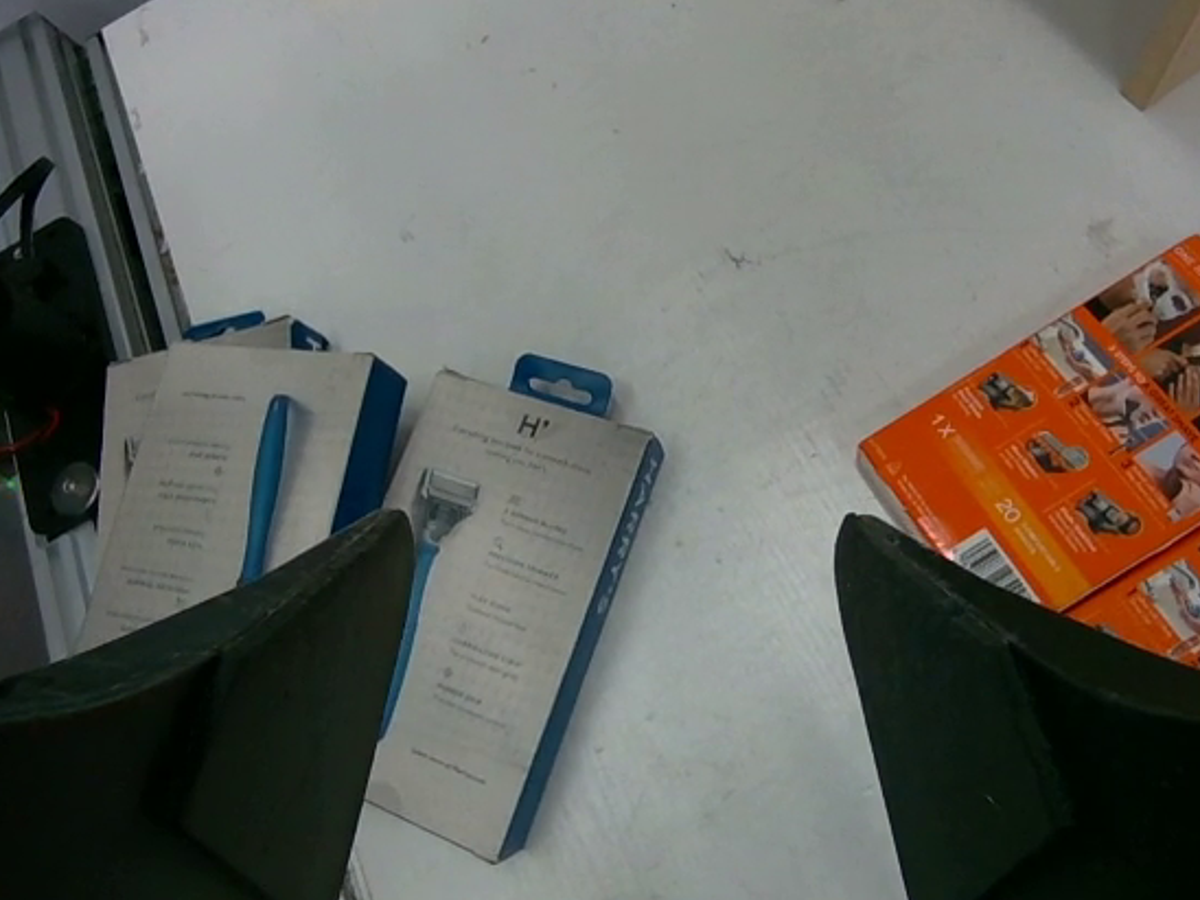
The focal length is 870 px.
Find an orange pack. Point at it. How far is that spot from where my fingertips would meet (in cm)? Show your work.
Where the fingertips would meet: pixel (606, 517), depth ≈ 14.9 cm
Orange pack: pixel (1170, 399), depth ≈ 35.1 cm
Forward = object depth − fingertip depth = 35.1 − 14.9 = 20.2 cm
Right of the fingertips ≈ 22.7 cm
Down from the fingertips ≈ -2.3 cm
Distance = √(forward² + right² + down²) = √(20.2² + 22.7² + (-2.3)²) = 30.5 cm
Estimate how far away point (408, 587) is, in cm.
14.9
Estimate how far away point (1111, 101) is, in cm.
42.3
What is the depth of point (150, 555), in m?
0.377
